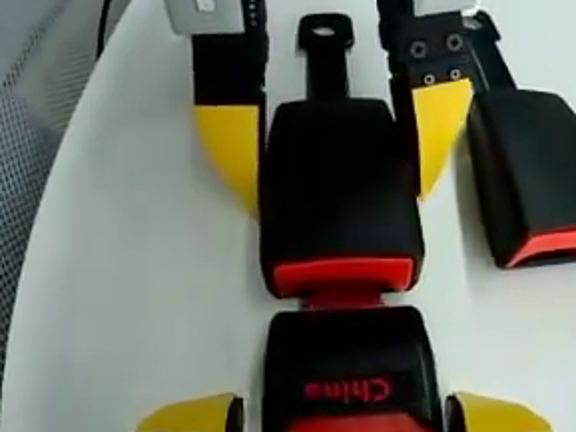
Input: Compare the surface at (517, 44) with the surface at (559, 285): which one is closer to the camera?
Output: surface at (559, 285)
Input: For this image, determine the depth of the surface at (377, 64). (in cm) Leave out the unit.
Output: 20.5
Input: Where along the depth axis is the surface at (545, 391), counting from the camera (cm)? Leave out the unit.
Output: 12.2
